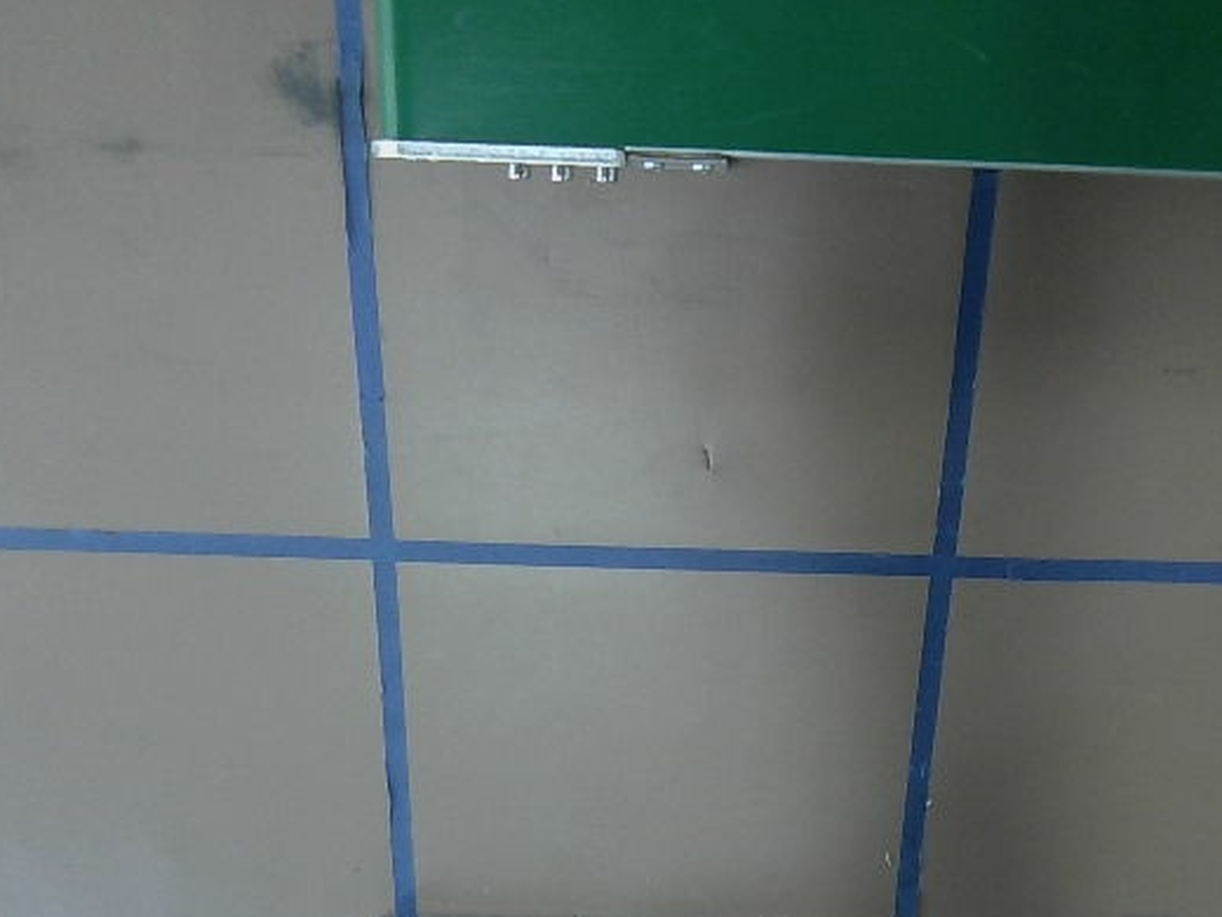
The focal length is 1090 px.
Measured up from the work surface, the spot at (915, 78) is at 7 cm.
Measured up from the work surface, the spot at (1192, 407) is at 0 cm.
